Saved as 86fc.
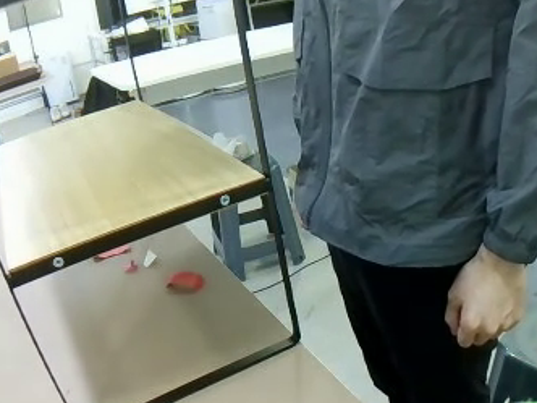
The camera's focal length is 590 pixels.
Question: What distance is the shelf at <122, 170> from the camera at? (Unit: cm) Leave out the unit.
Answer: 55.1

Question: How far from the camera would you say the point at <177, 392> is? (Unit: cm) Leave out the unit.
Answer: 48.8

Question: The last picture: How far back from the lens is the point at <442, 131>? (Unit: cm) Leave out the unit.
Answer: 56.1

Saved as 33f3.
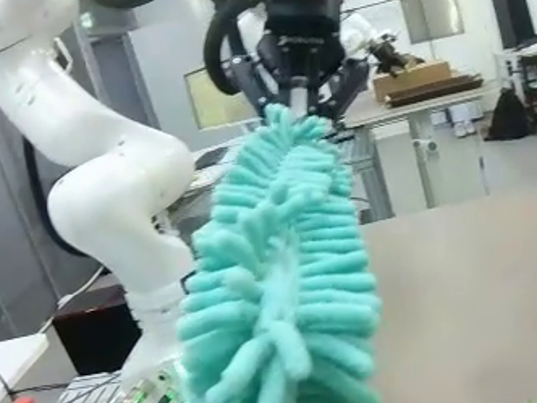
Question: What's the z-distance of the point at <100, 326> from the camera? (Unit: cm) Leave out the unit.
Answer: 223.3

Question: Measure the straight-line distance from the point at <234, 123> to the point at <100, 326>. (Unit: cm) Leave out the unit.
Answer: 146.7

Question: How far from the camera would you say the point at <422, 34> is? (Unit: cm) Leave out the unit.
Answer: 601.3

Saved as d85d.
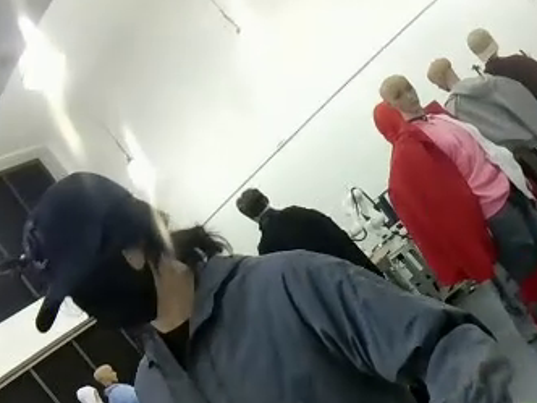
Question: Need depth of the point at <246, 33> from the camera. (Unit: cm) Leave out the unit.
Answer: 515.0

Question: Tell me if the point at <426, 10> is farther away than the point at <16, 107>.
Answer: no

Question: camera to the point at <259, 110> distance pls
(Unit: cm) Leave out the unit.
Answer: 538.0

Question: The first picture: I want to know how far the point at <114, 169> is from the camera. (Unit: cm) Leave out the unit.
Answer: 56.3

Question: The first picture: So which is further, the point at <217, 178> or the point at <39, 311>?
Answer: point at <39, 311>

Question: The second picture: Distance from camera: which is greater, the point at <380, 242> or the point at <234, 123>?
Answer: point at <234, 123>

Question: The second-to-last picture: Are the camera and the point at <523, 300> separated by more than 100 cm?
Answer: no

